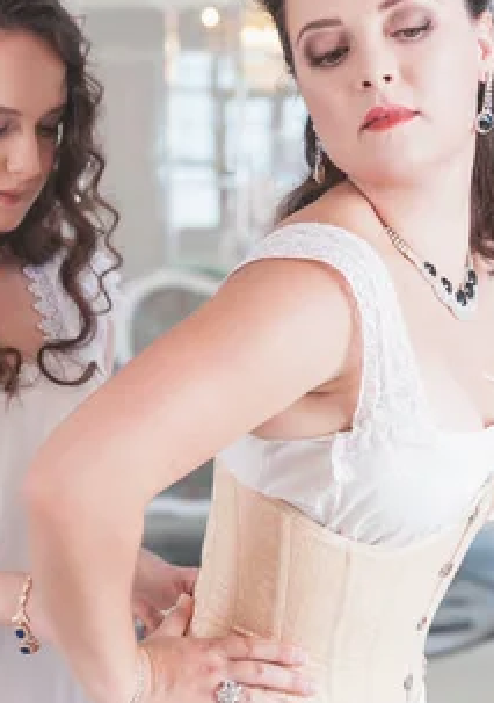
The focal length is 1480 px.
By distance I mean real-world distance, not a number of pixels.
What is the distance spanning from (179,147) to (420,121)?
5939mm

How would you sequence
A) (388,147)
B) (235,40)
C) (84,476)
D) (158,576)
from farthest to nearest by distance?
(235,40) → (158,576) → (388,147) → (84,476)

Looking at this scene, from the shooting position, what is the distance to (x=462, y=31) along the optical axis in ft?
4.17

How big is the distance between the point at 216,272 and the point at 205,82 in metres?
1.82

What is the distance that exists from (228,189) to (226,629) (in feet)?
19.4

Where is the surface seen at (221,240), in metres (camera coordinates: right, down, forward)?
(-0.12, -0.54, 7.14)

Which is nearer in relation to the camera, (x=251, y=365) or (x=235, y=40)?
(x=251, y=365)

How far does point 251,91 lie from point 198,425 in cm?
620

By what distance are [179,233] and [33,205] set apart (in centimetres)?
541

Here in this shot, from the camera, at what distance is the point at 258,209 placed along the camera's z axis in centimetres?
714

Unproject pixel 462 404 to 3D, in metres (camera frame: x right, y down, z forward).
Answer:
(0.18, 0.04, 1.26)

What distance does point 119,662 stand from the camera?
1185 millimetres

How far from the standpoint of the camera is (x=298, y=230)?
1163mm

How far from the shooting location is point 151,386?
1030mm

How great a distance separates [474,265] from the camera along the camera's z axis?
1452mm

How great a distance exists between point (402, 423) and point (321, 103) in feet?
0.93

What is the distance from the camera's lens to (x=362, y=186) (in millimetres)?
1277

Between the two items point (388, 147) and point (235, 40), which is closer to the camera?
point (388, 147)

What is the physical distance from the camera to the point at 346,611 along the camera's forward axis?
126cm

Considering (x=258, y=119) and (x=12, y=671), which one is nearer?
(x=12, y=671)

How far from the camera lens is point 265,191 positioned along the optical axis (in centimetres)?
716

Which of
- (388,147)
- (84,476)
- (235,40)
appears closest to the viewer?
(84,476)

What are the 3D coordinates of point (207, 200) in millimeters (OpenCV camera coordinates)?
(-190, -724, 7132)
